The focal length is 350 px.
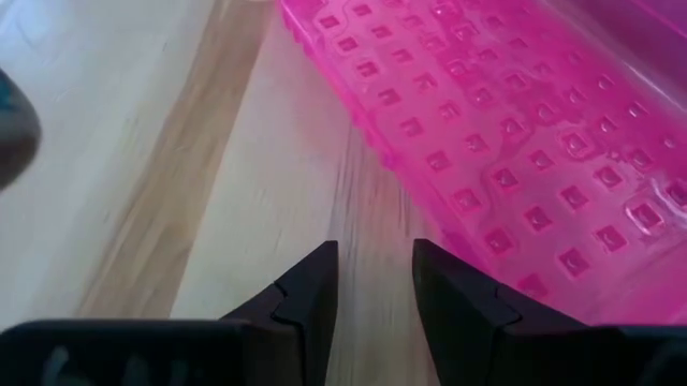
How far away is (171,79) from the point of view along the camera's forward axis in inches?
5.92

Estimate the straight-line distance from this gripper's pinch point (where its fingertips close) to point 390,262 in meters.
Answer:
0.008

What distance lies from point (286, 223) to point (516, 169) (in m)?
0.082

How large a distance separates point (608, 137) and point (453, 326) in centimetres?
10.4

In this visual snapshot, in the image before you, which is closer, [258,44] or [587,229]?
[587,229]

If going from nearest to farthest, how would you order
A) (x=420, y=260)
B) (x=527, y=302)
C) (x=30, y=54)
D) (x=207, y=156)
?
1. (x=527, y=302)
2. (x=420, y=260)
3. (x=207, y=156)
4. (x=30, y=54)

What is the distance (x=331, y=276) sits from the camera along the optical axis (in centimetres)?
8.6

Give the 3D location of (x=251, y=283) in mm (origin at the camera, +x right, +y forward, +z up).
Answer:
(-30, 111, -28)

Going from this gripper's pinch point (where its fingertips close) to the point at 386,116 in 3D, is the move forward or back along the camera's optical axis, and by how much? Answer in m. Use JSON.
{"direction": "forward", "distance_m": 0.020}

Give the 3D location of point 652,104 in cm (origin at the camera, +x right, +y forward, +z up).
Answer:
(12.1, 13.6, 3.7)

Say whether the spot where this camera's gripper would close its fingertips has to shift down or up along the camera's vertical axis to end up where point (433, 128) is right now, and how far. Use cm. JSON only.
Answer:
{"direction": "up", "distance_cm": 4.4}

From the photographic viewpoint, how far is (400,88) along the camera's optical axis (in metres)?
0.134

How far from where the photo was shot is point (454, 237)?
0.378 feet

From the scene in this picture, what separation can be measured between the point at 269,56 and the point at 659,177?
0.161 m

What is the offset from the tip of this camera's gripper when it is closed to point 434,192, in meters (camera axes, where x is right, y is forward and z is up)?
(0.020, 0.008, 0.021)

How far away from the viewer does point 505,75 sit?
0.453 ft

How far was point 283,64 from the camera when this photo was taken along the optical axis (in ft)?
0.512

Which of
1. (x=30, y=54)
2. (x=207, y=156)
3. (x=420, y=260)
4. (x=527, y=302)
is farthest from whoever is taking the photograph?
(x=30, y=54)

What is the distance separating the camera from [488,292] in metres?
0.070

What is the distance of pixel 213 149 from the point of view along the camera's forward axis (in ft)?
0.441

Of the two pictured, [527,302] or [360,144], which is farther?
[360,144]

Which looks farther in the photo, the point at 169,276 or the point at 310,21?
the point at 310,21

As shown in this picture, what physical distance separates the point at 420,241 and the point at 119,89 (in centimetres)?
14.1

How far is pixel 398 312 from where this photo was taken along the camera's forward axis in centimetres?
10.8

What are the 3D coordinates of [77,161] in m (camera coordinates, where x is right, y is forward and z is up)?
(-0.102, 0.131, 0.014)

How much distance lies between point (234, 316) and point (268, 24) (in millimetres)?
152

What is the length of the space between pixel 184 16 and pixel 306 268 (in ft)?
0.508
